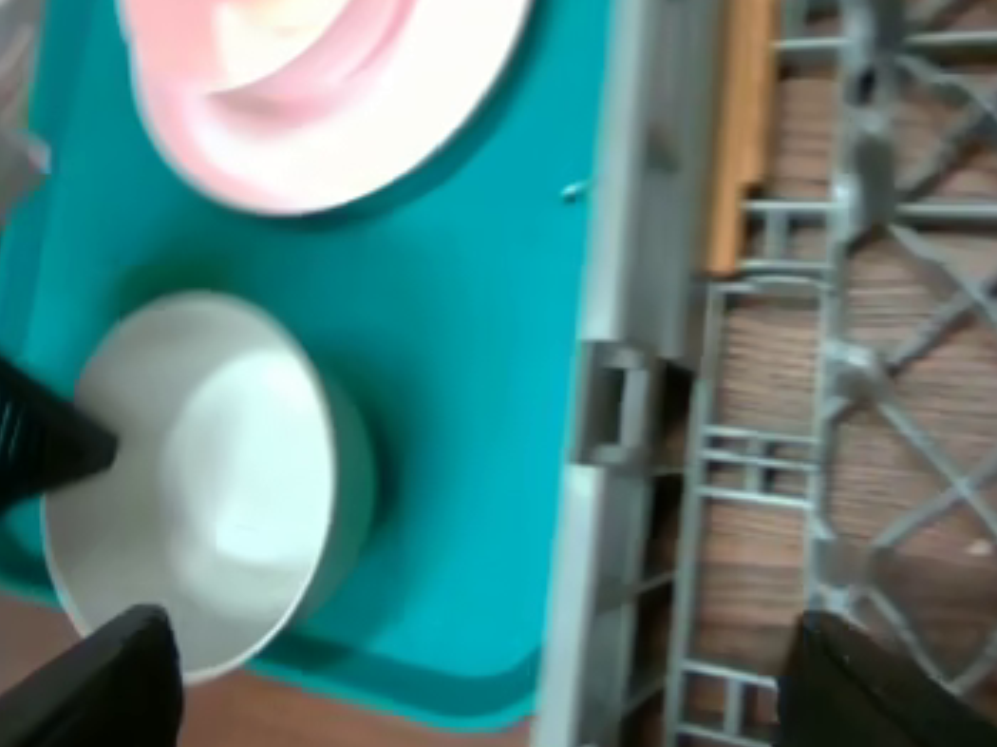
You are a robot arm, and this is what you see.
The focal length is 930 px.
To be level with the large teal serving tray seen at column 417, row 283, the gripper must still advance 10.0 inches.
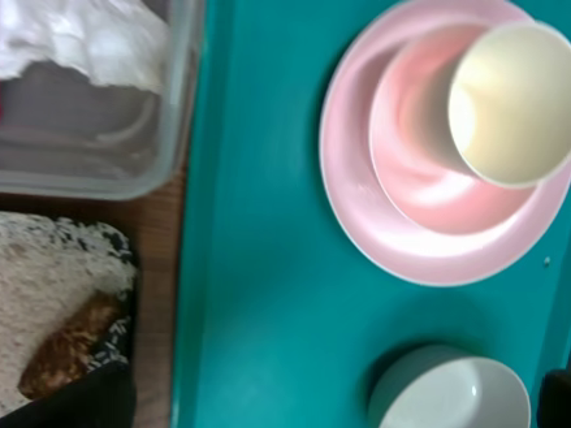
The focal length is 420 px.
To be level with the round whitish bowl seen at column 450, row 402, the gripper must still advance 6.8 inches.
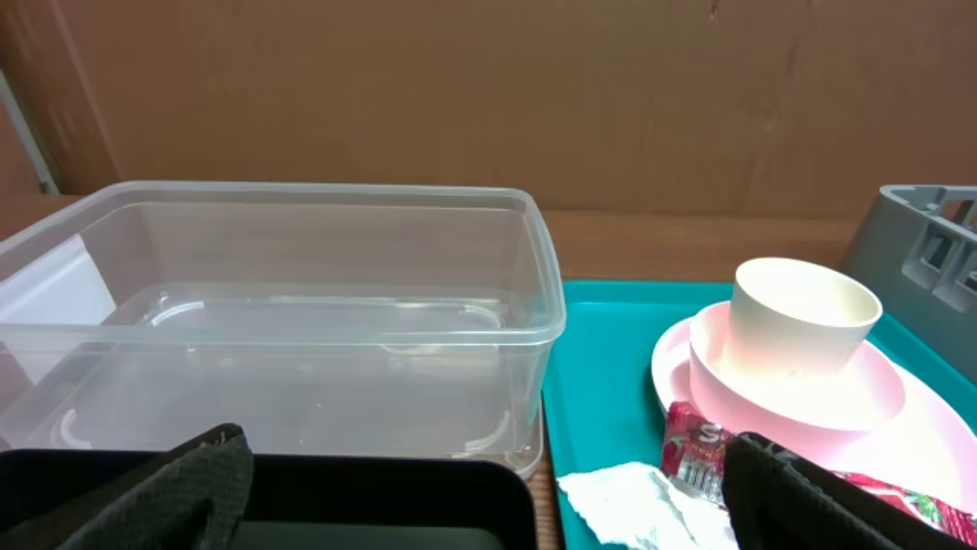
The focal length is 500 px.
To be level with the white napkin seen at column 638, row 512, the gripper must still advance 4.0 inches.
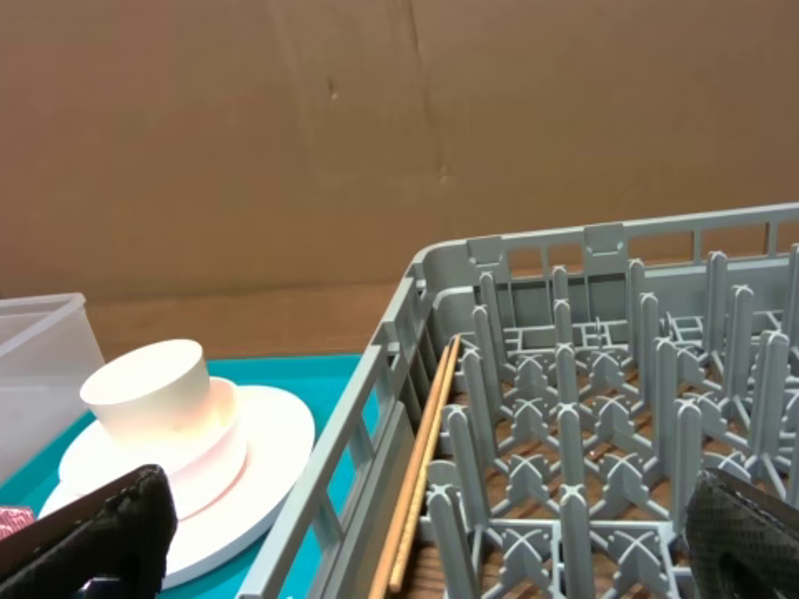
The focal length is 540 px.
To be level with the grey dish rack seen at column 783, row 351, the gripper must still advance 6.5 inches.
